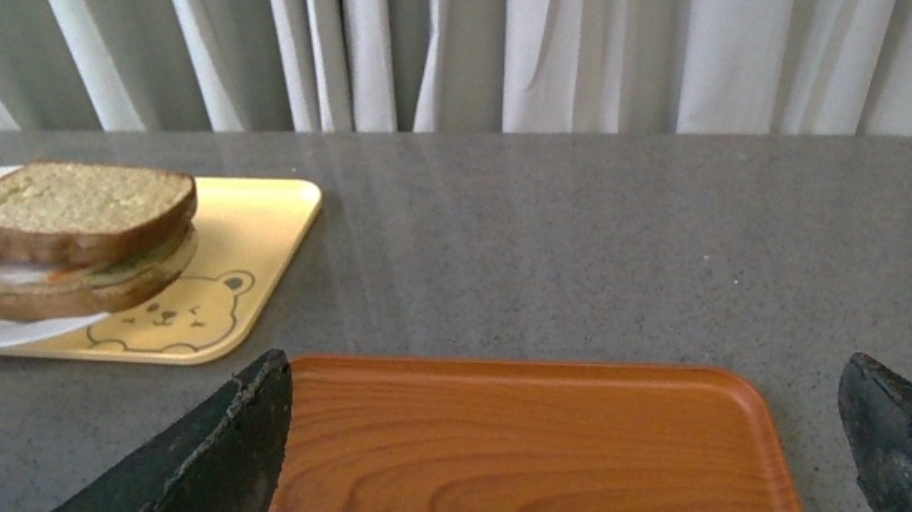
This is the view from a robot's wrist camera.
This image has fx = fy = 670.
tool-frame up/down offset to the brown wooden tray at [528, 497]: down 8.9 in
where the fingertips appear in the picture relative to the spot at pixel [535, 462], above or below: above
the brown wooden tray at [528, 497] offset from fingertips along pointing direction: 5.9 in
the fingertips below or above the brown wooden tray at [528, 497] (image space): above
